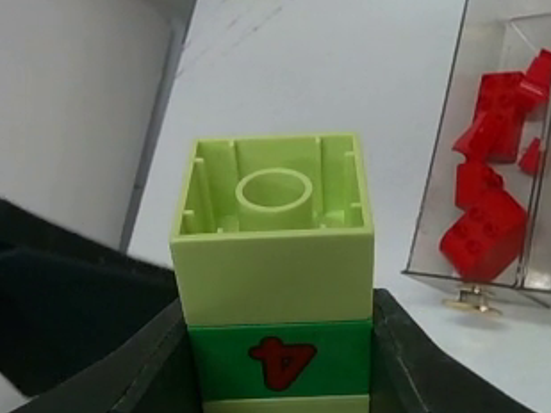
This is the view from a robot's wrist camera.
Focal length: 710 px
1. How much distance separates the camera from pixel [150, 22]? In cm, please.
approx. 90.8 centimeters
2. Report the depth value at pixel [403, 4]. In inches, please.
approx. 24.5 inches
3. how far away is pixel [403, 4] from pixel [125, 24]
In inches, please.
approx. 15.5 inches
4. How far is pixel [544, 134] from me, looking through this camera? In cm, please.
approx. 42.8 centimeters
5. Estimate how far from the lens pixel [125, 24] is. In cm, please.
approx. 87.8 centimeters
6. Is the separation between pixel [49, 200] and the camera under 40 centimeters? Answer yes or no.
no
